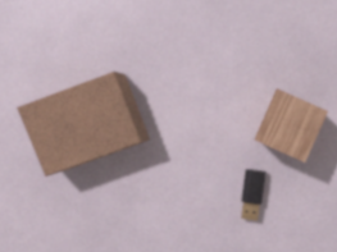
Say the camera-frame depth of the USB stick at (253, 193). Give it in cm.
Depth: 33.7cm.
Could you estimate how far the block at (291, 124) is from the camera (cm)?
Roughly 30.7cm.
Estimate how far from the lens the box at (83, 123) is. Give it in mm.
About 339mm from the camera.
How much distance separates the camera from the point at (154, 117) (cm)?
Somewhere near 35.9cm.
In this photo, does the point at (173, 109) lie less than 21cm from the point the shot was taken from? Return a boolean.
False
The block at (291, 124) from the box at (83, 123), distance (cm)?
About 13.4cm apart.
